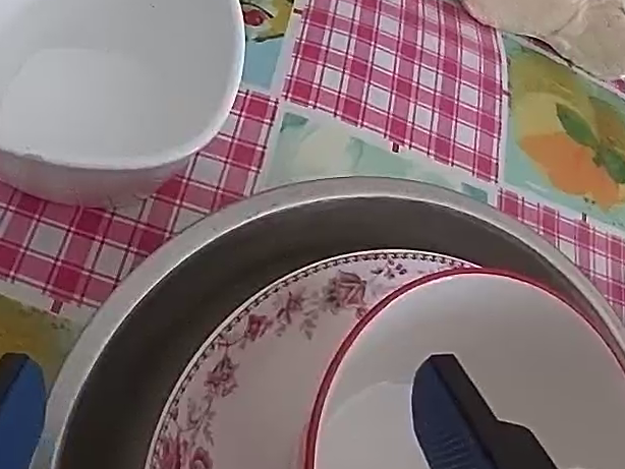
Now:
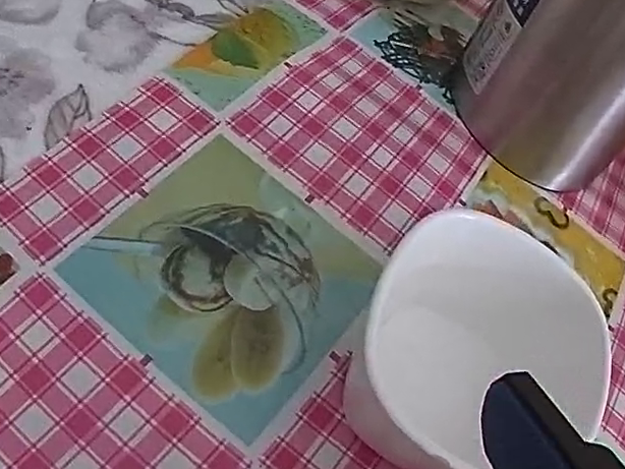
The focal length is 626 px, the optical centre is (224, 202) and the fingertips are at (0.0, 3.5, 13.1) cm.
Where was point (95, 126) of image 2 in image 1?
out of view
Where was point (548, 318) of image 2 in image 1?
[167, 3]
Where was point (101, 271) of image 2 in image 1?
out of view
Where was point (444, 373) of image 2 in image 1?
[90, 100]
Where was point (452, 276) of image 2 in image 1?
[57, 1]
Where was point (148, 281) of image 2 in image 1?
out of view
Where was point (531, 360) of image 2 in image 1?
[171, 52]
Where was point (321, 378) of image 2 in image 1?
out of view
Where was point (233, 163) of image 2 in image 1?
out of view
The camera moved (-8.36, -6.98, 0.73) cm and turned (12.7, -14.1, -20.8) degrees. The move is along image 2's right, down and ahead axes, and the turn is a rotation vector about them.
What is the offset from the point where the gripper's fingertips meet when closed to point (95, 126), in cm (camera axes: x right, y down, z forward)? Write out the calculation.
Match in image 1: out of view, so can't triangulate
Estimated depth ~ 31.4 cm
Right of the camera ~ -6.6 cm
Down from the camera ~ -3.9 cm
Offset = (right, down, depth) - fingertips = (-6.6, -3.9, 31.4) - (0.0, 3.5, 13.1) = (-6.6, -7.4, 18.3) cm
Would the fingertips close on that exact spot? no
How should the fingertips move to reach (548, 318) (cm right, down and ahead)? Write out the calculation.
Match in image 1: (167, 3)
Lens distortion: too large to triangulate
Estimated depth ~ 24.8 cm
Right of the camera ~ 14.3 cm
Down from the camera ~ 5.2 cm
Offset = (right, down, depth) - fingertips = (14.3, 5.2, 24.8) - (0.0, 3.5, 13.1) = (14.3, 1.7, 11.7) cm
Would the fingertips close on that exact spot? no
